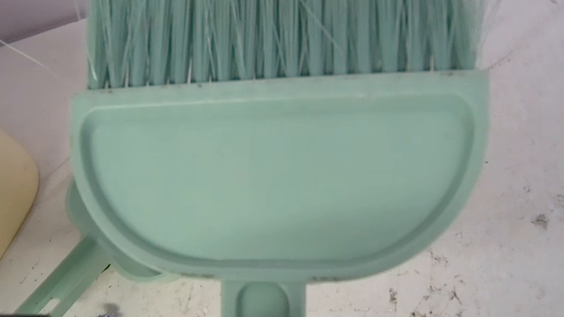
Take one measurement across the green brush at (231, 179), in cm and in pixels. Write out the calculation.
Real span ~ 10.9 cm
Opposite edges: (75, 174), (471, 187)
Apparent span = sqrt((471 - 75)**2 + (187 - 174)**2) = 396 px
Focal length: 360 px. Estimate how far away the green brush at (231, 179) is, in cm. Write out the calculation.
Distance from the camera = focal length * real span / apparent span = 360 * 10.9 / 396 = 9.9 cm
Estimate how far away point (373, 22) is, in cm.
10.2
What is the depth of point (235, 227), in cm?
9.9
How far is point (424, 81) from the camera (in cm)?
9.6
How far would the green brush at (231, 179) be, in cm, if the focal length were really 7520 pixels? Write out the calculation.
Distance from the camera = focal length * real span / apparent span = 7520 * 10.9 / 396 = 207.0 cm
